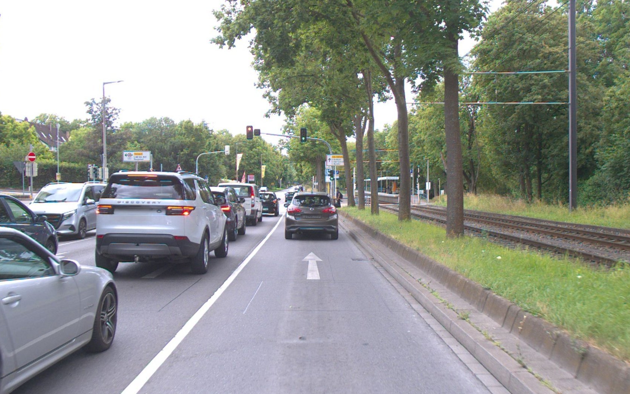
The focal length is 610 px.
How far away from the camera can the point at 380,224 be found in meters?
20.3

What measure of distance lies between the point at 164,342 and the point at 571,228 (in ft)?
71.6

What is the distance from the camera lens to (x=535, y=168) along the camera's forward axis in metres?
47.8

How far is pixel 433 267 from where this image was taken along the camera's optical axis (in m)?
10.2

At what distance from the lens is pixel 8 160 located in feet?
257

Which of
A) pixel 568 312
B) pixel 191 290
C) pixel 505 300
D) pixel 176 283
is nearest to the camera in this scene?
pixel 568 312

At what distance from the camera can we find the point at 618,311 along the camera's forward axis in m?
4.83

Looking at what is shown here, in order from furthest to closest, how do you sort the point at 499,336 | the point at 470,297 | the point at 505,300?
the point at 470,297, the point at 505,300, the point at 499,336

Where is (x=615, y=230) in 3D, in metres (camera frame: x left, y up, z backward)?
(-11.19, -1.20, -22.33)

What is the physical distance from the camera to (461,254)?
10.1 m

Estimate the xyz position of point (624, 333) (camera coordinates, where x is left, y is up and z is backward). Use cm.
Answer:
(-230, -97, -448)

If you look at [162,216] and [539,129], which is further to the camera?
[539,129]

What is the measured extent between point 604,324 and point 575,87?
1419 inches

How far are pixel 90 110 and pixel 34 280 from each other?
79772 mm

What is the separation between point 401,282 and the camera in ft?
34.1

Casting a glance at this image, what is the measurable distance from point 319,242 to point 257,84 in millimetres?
8133

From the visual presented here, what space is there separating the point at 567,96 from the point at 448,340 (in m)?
33.2

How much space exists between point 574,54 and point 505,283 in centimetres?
3446

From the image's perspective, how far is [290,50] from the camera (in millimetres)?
17163

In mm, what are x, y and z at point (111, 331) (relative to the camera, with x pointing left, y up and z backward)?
(1986, -1249, -5961)

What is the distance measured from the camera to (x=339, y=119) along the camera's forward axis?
38.2 meters

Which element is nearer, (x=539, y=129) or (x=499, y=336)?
(x=499, y=336)

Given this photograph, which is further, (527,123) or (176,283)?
(527,123)
